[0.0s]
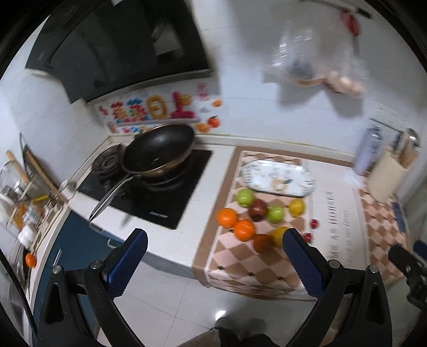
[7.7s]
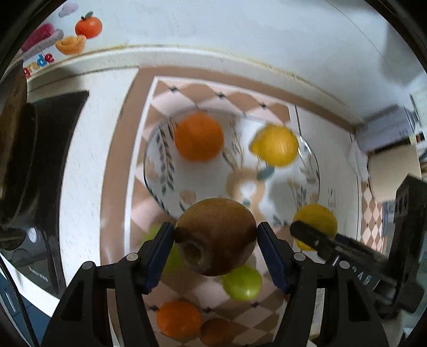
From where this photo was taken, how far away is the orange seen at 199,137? Approximately 184 millimeters.
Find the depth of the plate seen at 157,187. The camera is 198 millimeters from the plate seen at 157,187.
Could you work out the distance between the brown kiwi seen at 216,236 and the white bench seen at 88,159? The distance is about 231 millimeters.
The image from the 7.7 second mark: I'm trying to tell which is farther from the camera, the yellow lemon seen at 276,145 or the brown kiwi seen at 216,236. It's the yellow lemon.
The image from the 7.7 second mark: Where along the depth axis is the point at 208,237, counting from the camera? Around 102 millimeters.
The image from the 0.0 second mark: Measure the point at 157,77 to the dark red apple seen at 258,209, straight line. ~602 millimeters
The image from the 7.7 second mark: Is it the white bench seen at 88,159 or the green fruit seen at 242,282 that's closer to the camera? Going with the green fruit.
